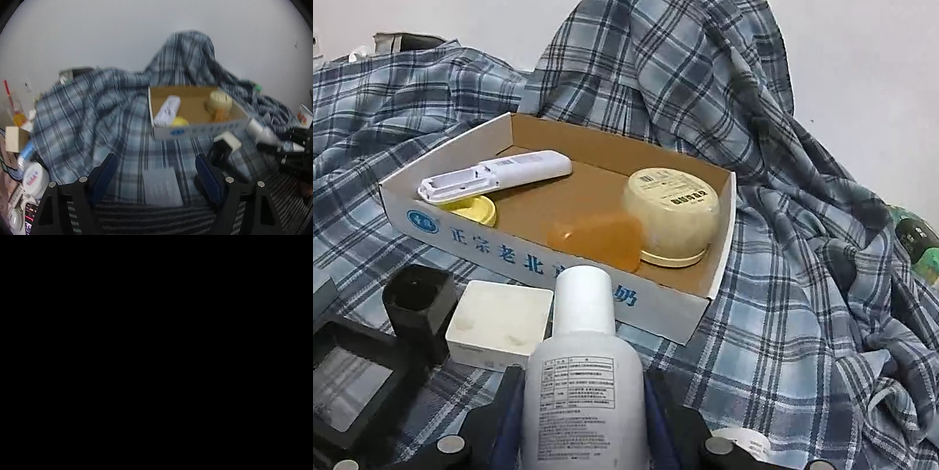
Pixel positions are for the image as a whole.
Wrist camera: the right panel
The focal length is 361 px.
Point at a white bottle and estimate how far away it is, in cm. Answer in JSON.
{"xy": [583, 409], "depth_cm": 9.1}
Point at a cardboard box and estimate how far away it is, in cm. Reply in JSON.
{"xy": [487, 238], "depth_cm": 21.0}
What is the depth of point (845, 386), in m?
0.16
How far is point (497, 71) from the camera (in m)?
0.40
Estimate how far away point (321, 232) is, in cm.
24.6
